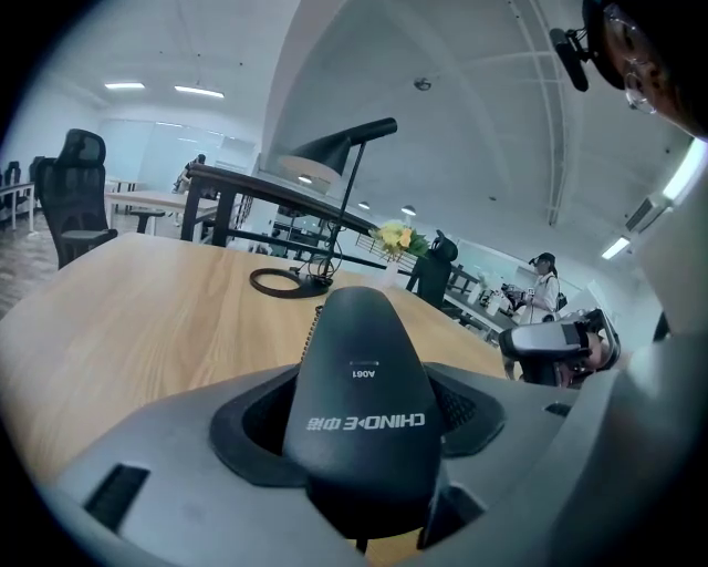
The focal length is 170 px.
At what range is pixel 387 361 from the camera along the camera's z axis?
8.6 cm

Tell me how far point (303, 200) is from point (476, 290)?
1.587 meters

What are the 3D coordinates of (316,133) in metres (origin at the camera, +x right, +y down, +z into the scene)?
(-0.928, -3.529, 3.112)

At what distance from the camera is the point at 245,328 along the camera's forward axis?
0.224 m

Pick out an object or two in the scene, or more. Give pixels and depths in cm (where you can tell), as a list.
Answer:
- coiled cord (315, 320)
- black telephone handset (360, 378): 7.7 cm

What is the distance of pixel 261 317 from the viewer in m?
0.264

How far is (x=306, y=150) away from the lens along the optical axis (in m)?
0.285

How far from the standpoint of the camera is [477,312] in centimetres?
120.8

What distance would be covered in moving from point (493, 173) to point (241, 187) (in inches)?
163.25

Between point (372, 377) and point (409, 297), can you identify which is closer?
point (372, 377)

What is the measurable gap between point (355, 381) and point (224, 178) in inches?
31.52

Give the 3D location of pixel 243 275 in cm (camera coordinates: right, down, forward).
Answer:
(-27.7, -1.9, 36.8)

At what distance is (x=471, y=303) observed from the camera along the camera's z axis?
139.4cm

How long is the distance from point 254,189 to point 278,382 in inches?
29.44

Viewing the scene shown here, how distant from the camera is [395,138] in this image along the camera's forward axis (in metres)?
2.787

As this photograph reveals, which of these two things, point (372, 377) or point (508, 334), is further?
point (508, 334)

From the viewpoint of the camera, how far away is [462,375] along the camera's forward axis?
8.0 centimetres

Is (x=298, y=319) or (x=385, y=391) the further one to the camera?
(x=298, y=319)
